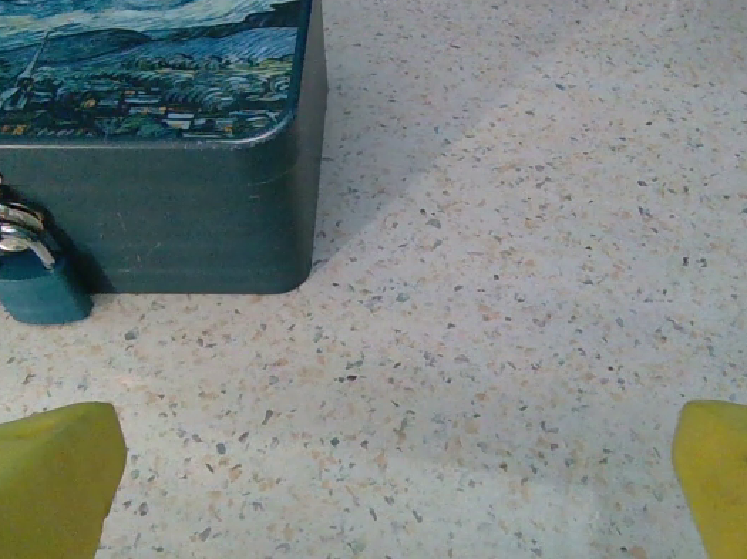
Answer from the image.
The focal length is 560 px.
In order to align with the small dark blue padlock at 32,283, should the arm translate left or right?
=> left
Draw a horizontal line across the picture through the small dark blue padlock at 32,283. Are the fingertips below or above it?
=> below
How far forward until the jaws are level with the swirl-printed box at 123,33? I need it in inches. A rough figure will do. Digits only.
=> 4
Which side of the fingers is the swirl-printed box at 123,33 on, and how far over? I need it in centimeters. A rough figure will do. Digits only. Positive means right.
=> -8
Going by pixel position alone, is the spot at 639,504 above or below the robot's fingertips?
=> below
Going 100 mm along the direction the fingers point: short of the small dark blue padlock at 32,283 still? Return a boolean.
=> false
